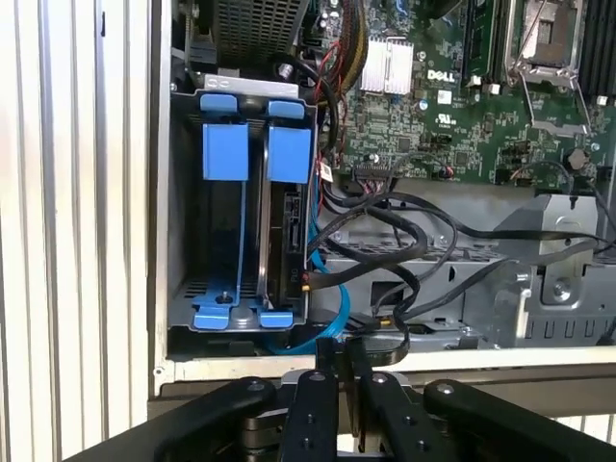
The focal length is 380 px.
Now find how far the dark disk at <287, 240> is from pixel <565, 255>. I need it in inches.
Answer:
7.4
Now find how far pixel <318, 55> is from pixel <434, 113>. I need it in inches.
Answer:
4.8
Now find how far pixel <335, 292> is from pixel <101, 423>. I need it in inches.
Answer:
9.5
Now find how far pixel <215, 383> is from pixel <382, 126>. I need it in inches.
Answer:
9.9
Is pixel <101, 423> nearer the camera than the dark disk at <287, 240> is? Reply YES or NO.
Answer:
NO.
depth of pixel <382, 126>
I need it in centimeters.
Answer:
33.2
